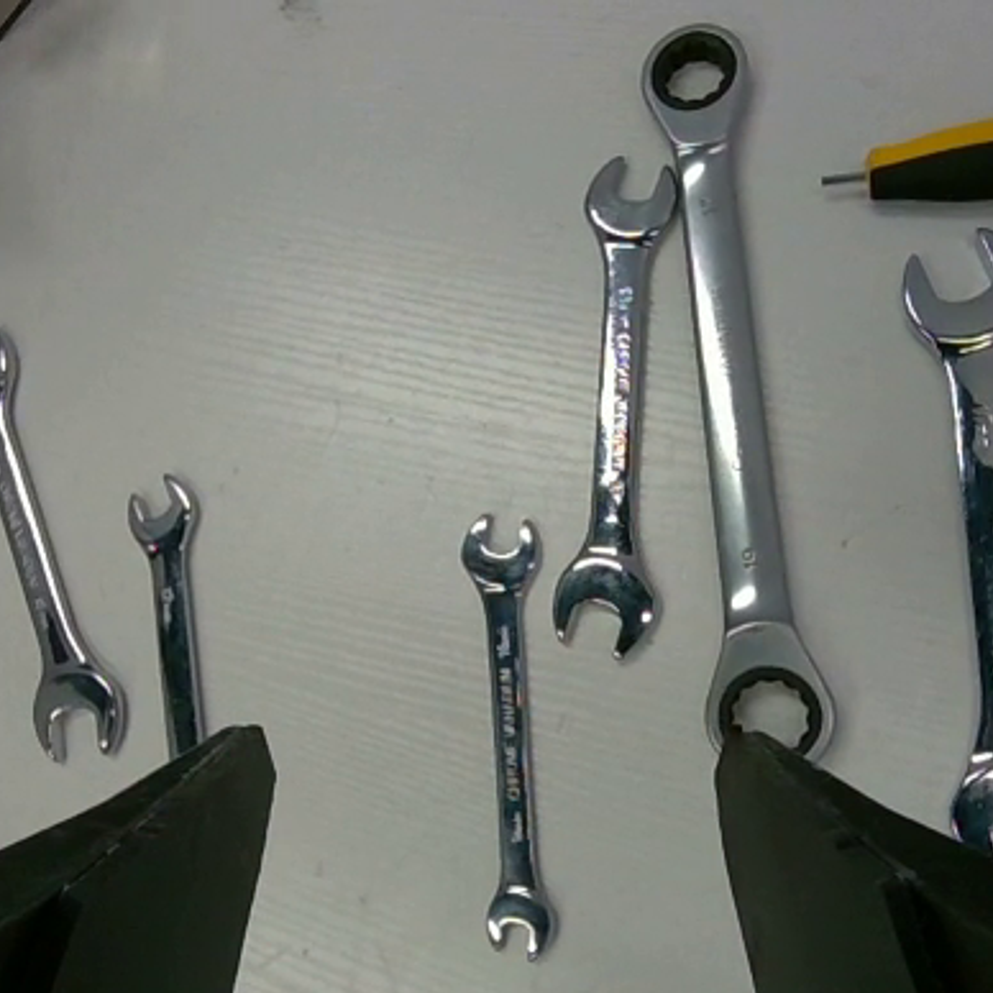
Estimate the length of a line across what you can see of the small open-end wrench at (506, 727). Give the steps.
Real size ~ 11.4 cm
Edges: (501, 553), (512, 929)
Size in pixels = sqrt((512 - 501)**2 + (929 - 553)**2) = 376 px
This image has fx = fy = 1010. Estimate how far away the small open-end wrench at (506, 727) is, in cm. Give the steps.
Distance from the camera = focal length * real size / size in pixels = 1010 * 11.4 / 376 = 30.6 cm
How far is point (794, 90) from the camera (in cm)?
30.6
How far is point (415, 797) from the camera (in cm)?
31.6
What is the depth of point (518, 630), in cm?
31.2
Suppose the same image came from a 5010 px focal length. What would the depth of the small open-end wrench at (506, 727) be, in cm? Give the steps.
Distance from the camera = focal length * real size / size in pixels = 5010 * 11.4 / 376 = 151.9 cm
